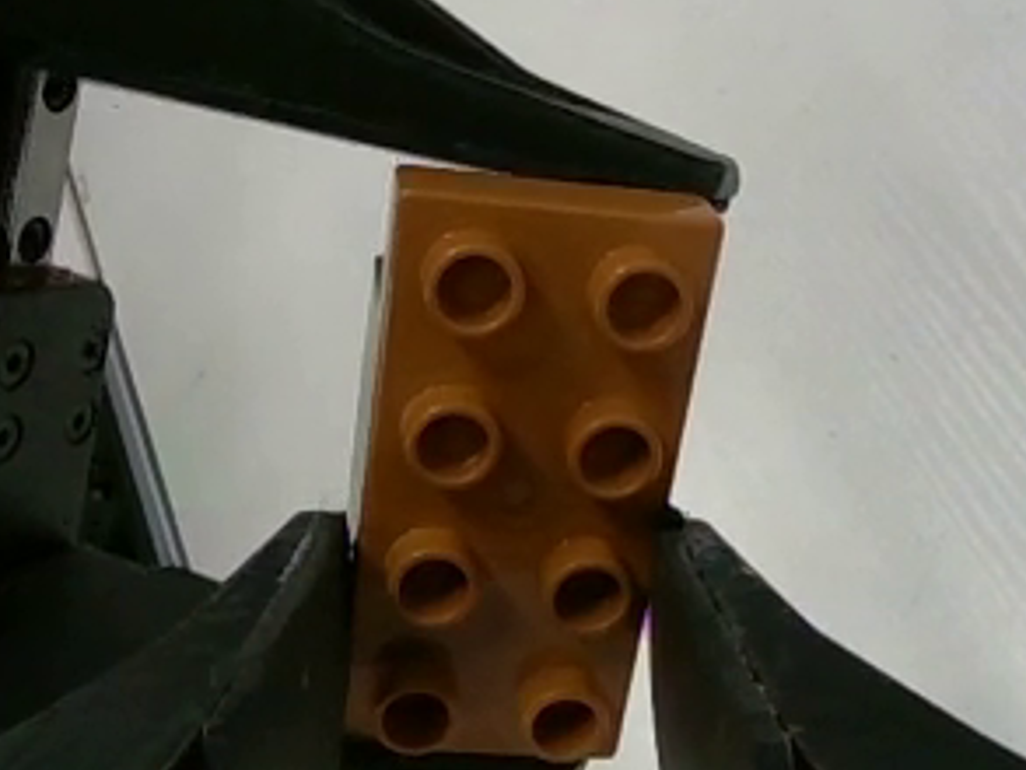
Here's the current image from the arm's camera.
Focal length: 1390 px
<question>Tell me how far into the scene the orange-brown lego sits, measured from the camera.</question>
<answer>Estimated at 134 mm.</answer>
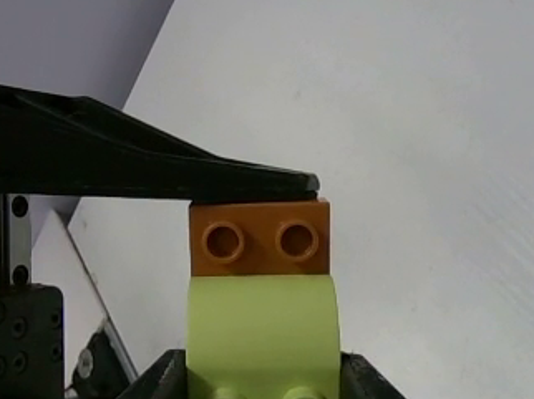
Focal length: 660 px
<question>Tell me how far into the scene the orange-brown brick located at [276, 239] sits, measured from the camera.</question>
<answer>Estimated at 143 mm.</answer>
